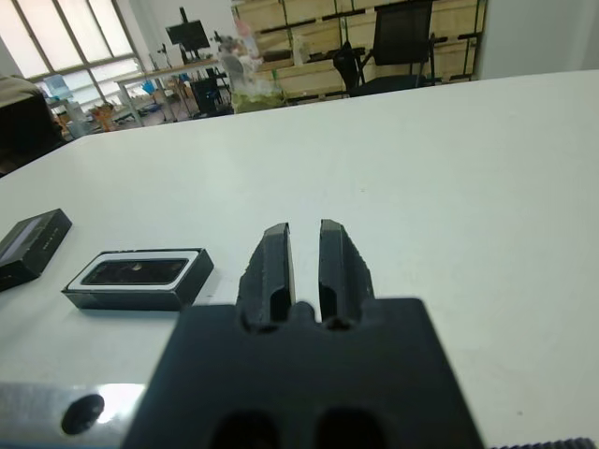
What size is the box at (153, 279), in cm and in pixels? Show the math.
Actual span ≈ 11.1 cm
Edge pixels: (73, 279), (206, 279)
Span in the image = 206 - 73 = 133 px
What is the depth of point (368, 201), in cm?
28.2
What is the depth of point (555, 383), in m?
0.12
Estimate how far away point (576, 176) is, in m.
0.25
